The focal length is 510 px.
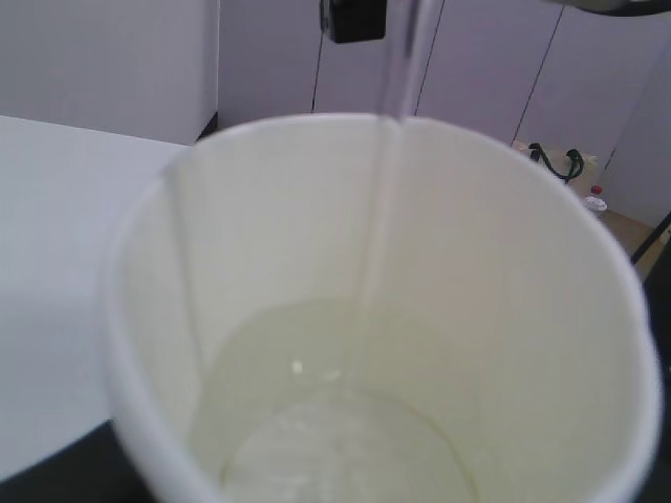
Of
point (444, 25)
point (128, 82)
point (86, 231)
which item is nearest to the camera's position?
point (86, 231)

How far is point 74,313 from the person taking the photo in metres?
0.28

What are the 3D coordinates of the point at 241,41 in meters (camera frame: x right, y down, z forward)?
(-0.291, -0.598, 1.606)

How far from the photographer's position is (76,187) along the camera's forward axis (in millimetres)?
377

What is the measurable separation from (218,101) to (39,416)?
158.9 centimetres

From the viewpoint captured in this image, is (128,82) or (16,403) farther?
(128,82)

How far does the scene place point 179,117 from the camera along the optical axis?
4.471 feet

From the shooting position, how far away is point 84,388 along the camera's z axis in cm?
24.5

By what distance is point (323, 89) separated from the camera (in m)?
1.74

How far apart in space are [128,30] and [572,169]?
1672mm

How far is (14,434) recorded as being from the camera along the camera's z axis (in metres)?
0.22

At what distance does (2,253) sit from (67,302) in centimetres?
6.2

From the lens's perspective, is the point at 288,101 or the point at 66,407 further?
the point at 288,101

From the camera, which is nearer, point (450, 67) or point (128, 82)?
point (128, 82)

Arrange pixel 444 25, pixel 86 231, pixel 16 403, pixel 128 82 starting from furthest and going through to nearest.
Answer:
pixel 444 25, pixel 128 82, pixel 86 231, pixel 16 403

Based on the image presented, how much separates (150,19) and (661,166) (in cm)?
179.2

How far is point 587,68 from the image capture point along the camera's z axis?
71.30 inches

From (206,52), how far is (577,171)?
1.43 meters

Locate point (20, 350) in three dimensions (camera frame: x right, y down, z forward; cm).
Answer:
(-15.5, 5.7, 25.6)

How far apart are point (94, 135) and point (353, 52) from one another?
4.486 feet

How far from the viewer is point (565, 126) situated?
193.3 centimetres

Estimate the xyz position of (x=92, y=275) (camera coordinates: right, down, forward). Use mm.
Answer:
(-143, 24, 306)

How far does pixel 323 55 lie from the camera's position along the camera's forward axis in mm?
1676
